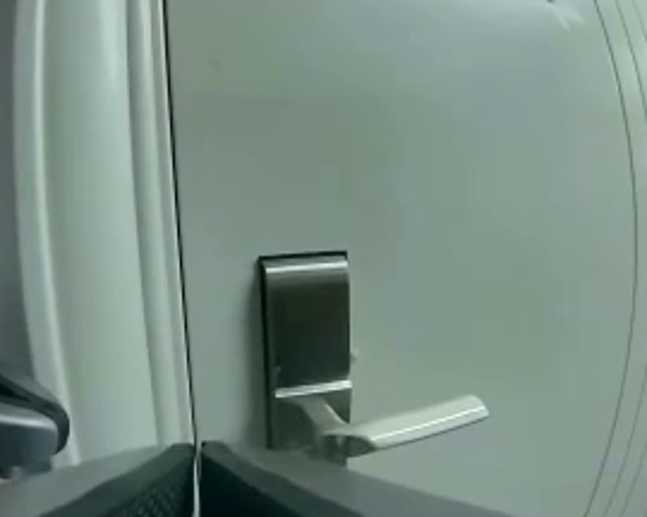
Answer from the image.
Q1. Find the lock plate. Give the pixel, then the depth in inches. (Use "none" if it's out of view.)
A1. 305,326, 10.9 inches

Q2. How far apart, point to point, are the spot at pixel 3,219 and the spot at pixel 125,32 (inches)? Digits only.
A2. 6.8

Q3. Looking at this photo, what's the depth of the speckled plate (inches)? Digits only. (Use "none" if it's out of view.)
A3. none

